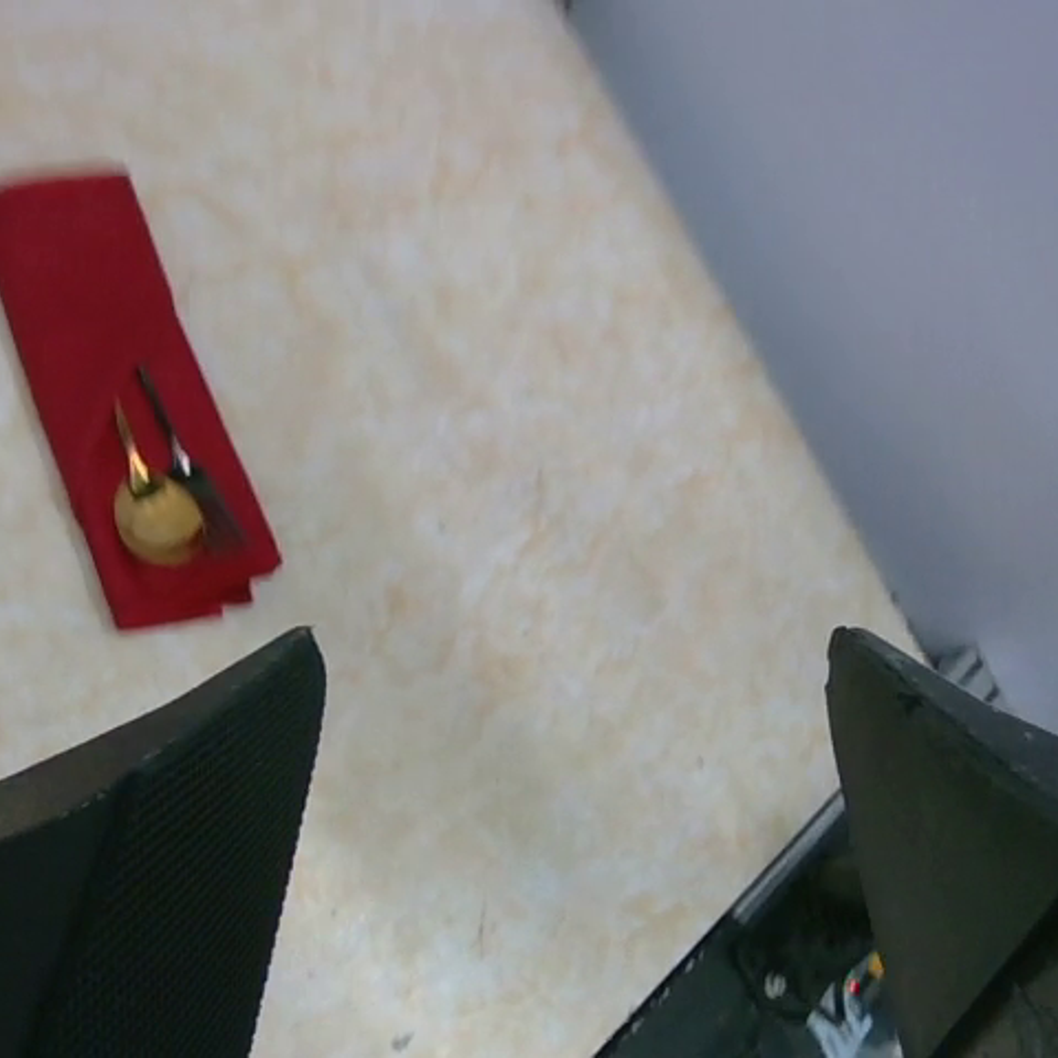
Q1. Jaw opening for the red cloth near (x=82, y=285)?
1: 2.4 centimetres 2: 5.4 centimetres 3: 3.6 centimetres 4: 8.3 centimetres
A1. 4

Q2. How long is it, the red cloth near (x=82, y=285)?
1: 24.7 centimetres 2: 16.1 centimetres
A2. 1

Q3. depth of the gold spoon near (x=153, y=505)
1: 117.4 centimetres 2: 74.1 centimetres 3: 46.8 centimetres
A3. 3

